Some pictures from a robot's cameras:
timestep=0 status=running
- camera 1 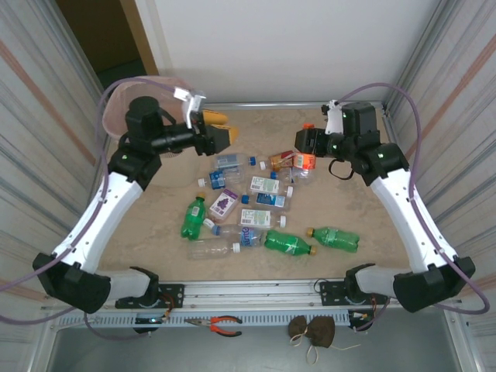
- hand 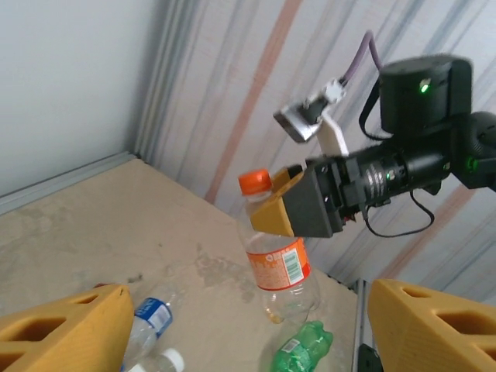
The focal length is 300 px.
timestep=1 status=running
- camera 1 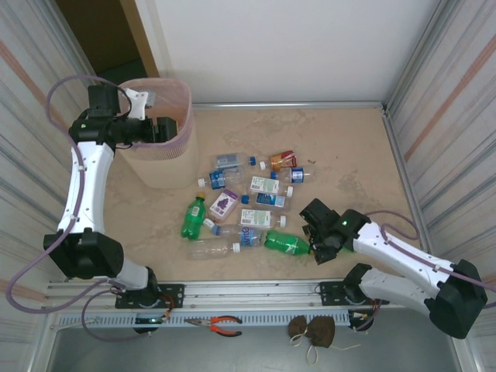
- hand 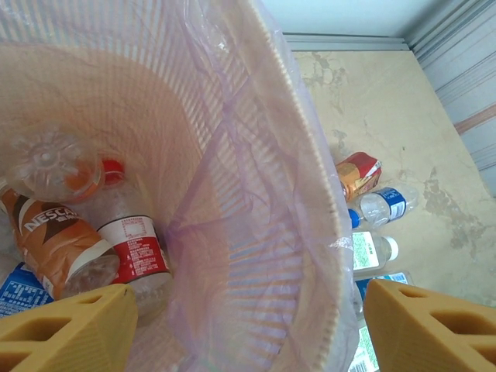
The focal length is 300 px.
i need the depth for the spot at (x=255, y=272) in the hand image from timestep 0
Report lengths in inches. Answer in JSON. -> {"estimate_in": 12.0}
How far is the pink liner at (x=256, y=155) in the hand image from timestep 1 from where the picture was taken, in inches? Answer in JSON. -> {"estimate_in": 6.2}
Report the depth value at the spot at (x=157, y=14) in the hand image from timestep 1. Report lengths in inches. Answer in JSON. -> {"estimate_in": 7.1}
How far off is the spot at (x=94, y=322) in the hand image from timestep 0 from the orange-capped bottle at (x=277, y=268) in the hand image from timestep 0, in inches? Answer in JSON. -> {"estimate_in": 9.0}
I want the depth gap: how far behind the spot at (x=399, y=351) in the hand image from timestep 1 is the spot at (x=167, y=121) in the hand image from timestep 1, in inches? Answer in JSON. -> {"estimate_in": 6.7}
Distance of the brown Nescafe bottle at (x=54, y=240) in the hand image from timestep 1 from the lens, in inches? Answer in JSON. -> {"estimate_in": 9.9}
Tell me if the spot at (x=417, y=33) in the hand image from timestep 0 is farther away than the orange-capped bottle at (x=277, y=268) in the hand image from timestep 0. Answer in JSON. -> {"estimate": true}
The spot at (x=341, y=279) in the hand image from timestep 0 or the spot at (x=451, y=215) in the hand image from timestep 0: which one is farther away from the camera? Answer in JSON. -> {"estimate": "spot at (x=341, y=279) in the hand image from timestep 0"}
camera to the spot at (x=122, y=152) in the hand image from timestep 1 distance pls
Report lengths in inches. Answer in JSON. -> {"estimate_in": 13.9}
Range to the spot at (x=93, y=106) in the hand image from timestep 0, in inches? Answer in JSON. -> {"estimate_in": 29.0}
